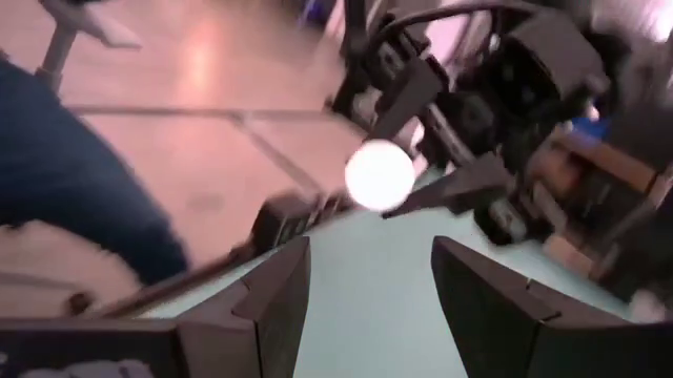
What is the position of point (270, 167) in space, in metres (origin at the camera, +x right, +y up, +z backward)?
(-0.425, 0.142, -2.156)

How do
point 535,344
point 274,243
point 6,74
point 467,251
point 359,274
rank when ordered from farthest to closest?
1. point 6,74
2. point 359,274
3. point 274,243
4. point 467,251
5. point 535,344

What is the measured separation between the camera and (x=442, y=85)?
22.6 centimetres

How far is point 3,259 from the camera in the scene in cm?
93.0

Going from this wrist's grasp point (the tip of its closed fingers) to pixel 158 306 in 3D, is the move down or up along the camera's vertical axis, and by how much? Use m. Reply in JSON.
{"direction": "down", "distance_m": 0.057}

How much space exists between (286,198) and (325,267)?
0.248 ft

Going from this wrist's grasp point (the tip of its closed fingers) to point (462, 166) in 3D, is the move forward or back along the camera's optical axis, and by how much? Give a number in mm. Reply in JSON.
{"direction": "forward", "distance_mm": 119}

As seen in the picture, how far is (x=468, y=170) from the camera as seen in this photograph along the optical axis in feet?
0.70

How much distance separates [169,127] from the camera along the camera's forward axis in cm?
199.0

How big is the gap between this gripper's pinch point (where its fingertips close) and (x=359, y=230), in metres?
0.29

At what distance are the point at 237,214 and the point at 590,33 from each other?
1.60 metres

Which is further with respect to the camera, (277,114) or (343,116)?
(277,114)

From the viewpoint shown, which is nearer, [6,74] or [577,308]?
[577,308]

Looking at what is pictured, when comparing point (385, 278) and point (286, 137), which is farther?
point (286, 137)

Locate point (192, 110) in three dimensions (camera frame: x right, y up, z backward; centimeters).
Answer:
(-96.9, 53.0, -226.5)

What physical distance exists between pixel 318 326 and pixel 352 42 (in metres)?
0.59

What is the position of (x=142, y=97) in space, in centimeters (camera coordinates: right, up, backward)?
(-122.4, 58.2, -211.4)

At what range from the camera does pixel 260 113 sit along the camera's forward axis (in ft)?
8.93

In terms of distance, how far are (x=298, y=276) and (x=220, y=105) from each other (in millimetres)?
2640

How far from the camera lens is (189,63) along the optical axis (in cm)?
286.9

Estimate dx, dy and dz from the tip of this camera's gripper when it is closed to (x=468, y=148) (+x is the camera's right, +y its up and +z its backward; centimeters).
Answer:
(7.9, 4.7, -12.4)

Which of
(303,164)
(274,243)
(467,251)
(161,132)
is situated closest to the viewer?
(467,251)

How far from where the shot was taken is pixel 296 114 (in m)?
3.06

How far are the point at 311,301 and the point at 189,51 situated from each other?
3353 mm

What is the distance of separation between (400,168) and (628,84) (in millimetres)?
218

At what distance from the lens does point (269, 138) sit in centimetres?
246.0

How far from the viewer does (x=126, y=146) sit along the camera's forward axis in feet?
5.54
